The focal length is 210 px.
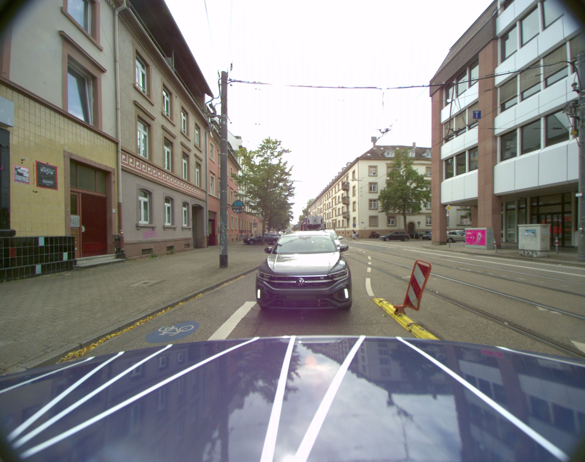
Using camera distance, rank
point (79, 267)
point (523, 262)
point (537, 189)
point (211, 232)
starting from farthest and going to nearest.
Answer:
1. point (211, 232)
2. point (537, 189)
3. point (523, 262)
4. point (79, 267)

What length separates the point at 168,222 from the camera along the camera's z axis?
511 inches

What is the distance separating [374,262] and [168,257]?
37.3ft

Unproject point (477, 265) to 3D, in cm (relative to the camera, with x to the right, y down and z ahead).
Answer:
(832, 145, 929)

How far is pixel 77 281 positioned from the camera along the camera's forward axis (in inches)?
240

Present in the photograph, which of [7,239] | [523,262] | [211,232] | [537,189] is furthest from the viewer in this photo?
[211,232]

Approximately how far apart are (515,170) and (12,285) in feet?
75.9

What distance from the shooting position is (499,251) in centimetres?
1380

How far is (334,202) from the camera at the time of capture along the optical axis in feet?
194

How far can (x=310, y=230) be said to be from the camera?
77.0 feet

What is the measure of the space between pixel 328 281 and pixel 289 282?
64 cm

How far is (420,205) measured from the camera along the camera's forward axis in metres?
31.3

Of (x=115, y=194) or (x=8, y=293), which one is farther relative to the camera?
(x=115, y=194)

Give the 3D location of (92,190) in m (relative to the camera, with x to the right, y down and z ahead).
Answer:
(-7.70, -1.65, 7.87)

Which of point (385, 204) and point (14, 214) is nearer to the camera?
point (14, 214)

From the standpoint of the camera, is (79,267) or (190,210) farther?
(190,210)

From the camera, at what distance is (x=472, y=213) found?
69.1ft

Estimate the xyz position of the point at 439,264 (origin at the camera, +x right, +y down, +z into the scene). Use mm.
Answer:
(6840, 1472, 9608)

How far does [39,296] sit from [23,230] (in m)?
2.22

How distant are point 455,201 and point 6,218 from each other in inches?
968

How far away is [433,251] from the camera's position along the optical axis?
51.9ft

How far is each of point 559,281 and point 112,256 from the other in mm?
15798

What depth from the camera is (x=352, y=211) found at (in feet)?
141
